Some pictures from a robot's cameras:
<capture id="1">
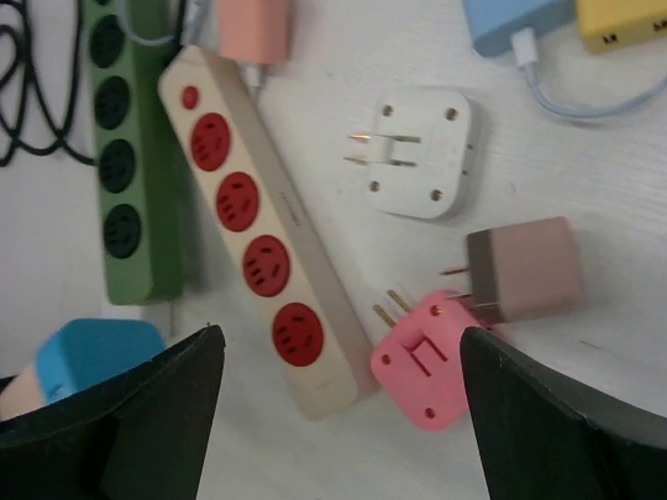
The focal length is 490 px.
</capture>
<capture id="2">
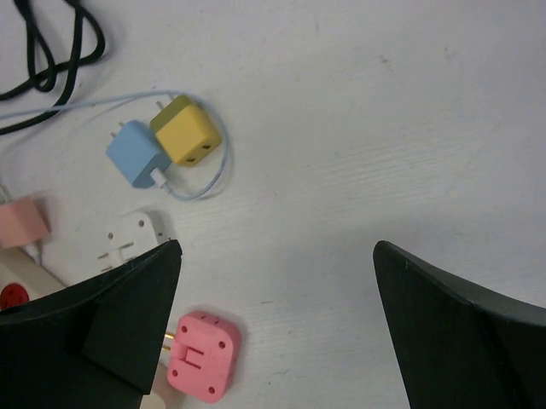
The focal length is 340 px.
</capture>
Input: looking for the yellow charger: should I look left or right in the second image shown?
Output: left
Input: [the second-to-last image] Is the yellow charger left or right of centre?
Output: right
